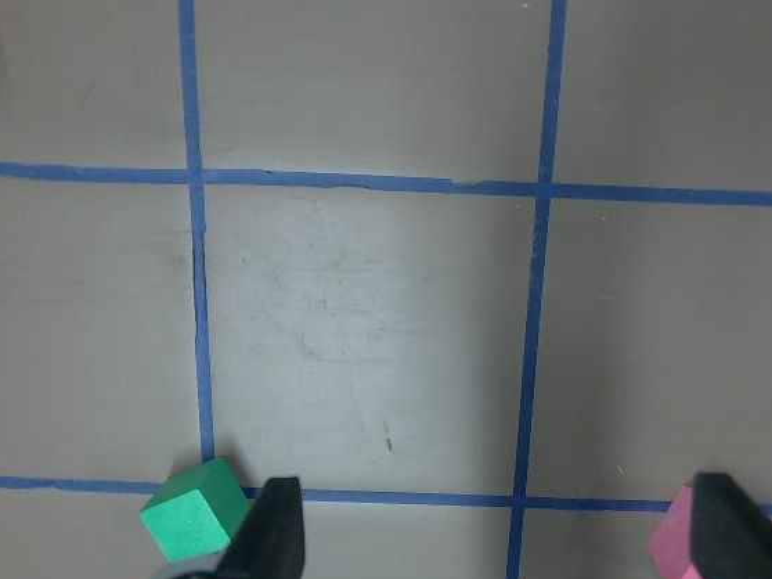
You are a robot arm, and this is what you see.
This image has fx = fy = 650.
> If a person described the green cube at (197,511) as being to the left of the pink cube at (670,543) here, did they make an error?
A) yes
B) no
B)
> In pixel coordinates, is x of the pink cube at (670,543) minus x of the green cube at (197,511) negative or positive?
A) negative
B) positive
B)
